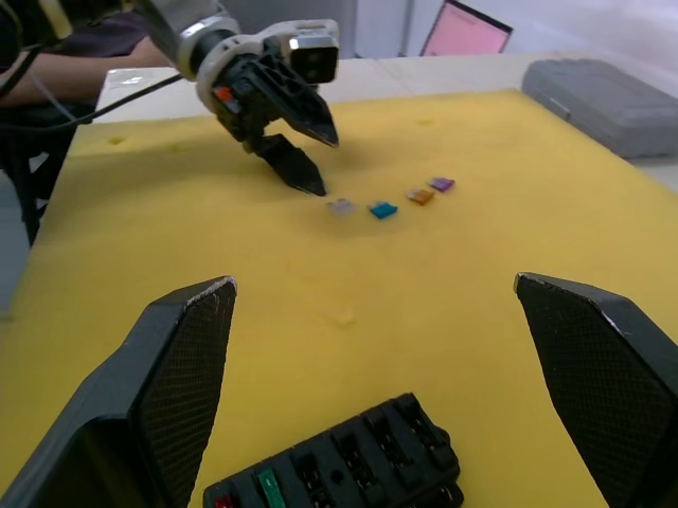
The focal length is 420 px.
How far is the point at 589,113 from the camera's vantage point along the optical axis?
47.7 centimetres

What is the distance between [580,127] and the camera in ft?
1.614

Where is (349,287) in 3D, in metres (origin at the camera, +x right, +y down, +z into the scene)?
(0.006, 0.020, 0.261)

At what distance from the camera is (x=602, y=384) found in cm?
7.2

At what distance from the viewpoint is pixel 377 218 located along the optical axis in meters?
0.316

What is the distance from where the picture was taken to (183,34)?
0.315 m

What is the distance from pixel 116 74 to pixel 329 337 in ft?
1.568

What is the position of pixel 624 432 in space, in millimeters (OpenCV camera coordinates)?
(45, 28, 67)

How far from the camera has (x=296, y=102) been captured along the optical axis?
0.282 m

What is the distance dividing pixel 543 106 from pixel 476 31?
63.1 cm

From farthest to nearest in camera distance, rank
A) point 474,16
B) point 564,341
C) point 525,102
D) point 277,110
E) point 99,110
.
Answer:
point 474,16, point 525,102, point 99,110, point 277,110, point 564,341

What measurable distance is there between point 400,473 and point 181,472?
0.348 feet

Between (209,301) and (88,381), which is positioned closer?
(88,381)

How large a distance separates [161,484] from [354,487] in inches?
4.20

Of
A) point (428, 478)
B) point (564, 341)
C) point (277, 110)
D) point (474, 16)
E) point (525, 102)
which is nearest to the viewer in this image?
point (564, 341)

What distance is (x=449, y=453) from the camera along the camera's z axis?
159 mm

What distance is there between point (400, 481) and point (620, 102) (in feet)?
1.675

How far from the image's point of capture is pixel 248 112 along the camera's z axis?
30.6 cm

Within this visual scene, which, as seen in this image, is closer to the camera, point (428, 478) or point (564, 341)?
point (564, 341)

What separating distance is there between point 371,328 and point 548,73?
48.0cm

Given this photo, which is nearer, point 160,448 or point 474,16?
point 160,448

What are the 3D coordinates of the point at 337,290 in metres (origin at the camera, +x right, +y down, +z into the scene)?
(-0.002, 0.022, 0.259)

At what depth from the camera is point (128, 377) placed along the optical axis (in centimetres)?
6.0
